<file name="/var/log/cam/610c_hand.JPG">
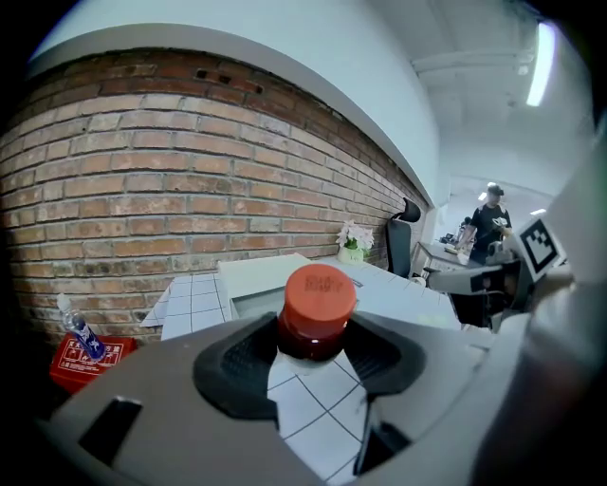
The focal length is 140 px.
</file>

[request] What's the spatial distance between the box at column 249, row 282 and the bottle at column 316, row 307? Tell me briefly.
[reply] ~26.5 centimetres
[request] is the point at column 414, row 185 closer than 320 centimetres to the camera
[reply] Yes.
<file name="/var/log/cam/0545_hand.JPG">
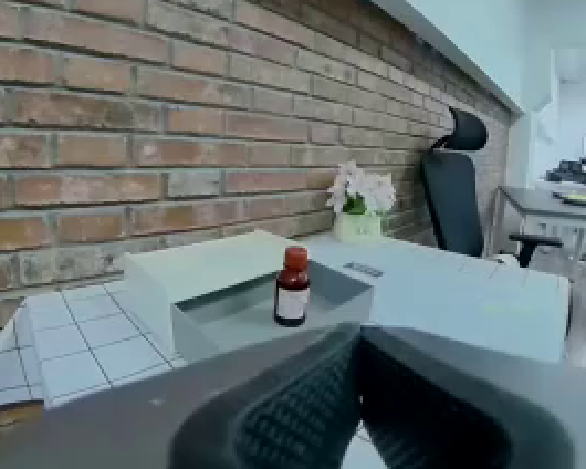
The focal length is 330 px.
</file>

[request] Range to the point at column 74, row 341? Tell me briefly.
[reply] 39.2 centimetres from the camera.
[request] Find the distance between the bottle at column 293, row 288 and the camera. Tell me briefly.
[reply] Maybe 44.0 centimetres.
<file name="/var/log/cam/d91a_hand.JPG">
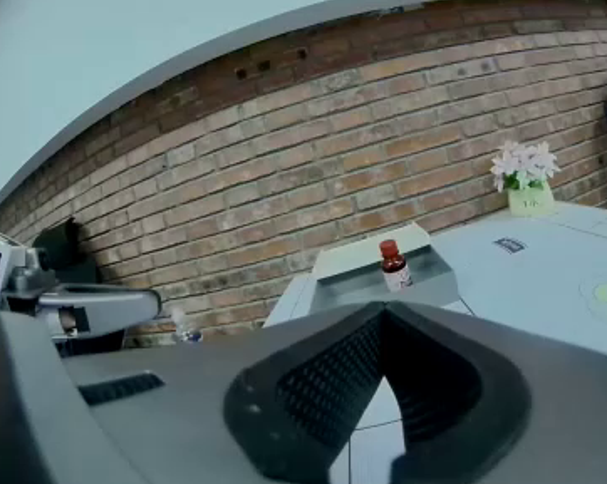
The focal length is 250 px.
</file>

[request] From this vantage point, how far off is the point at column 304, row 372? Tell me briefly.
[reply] Roughly 7.4 centimetres from the viewpoint.
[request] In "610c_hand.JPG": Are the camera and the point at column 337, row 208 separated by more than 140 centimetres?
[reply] No.
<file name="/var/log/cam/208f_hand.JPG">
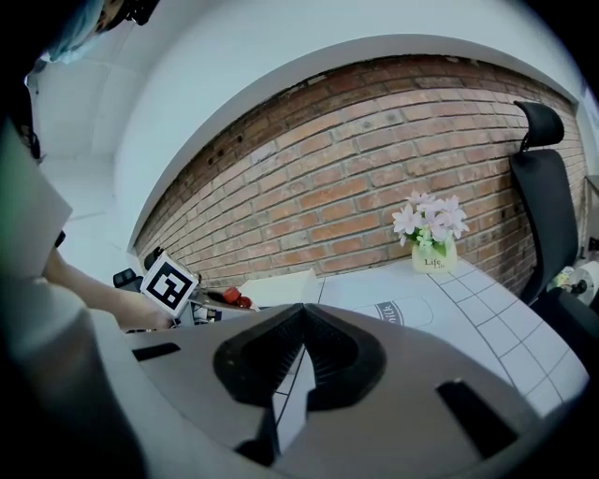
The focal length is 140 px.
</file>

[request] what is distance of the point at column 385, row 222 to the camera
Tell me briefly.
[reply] I'd estimate 40.3 centimetres.
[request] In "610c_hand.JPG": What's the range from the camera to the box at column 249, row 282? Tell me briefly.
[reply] Roughly 28.1 centimetres.
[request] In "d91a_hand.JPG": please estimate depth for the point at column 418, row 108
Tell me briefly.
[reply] 58.4 centimetres from the camera.
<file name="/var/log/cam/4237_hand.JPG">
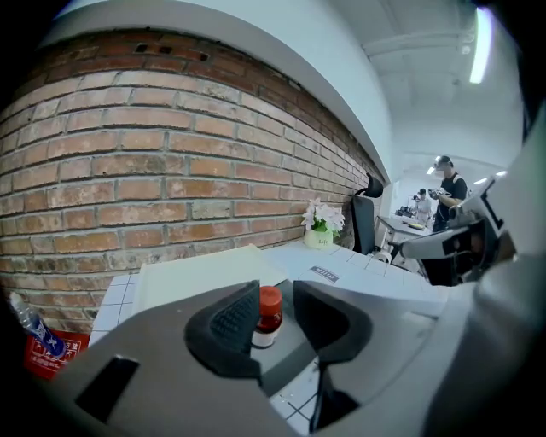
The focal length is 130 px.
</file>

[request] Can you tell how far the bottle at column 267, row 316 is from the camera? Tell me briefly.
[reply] It's roughly 12.3 centimetres from the lens.
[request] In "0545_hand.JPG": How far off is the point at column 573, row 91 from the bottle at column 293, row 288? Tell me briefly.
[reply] roughly 480.1 centimetres
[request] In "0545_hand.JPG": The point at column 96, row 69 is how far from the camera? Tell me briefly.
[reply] Looks like 45.3 centimetres.
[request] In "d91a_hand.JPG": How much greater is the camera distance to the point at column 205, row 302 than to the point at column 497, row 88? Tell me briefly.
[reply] It's 40.9 centimetres farther away.
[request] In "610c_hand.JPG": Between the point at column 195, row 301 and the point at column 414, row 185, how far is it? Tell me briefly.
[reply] Somewhere around 200.7 centimetres.
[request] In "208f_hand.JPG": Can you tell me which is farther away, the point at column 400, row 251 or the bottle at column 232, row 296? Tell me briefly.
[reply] The point at column 400, row 251.
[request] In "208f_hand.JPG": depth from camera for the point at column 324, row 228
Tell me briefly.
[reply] That's 47.0 centimetres.
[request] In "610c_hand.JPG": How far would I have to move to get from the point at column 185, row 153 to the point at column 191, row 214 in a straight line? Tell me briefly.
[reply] Looks like 17.4 centimetres.
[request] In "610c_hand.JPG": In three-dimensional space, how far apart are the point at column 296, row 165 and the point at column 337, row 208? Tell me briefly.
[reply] My estimate is 29.1 centimetres.
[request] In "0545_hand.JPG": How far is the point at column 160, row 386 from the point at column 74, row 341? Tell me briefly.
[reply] Approximately 40.4 centimetres.
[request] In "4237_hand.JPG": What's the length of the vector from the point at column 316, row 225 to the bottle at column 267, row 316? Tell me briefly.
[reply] I get 40.2 centimetres.
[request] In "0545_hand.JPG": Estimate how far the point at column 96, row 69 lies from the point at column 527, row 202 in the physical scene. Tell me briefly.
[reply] My estimate is 207.9 centimetres.
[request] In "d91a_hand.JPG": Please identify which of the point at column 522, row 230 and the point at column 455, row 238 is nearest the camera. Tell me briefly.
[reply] The point at column 522, row 230 is closer.
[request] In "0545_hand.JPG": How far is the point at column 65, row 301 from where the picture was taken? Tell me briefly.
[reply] Close to 47.5 centimetres.
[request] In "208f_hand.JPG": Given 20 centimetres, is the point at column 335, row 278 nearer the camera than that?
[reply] No.
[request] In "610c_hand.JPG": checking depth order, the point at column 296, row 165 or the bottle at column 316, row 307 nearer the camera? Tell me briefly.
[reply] The bottle at column 316, row 307 is closer.
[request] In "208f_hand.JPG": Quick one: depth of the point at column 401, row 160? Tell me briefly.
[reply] About 34.4 centimetres from the camera.
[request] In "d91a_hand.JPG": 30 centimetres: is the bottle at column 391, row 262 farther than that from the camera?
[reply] Yes.
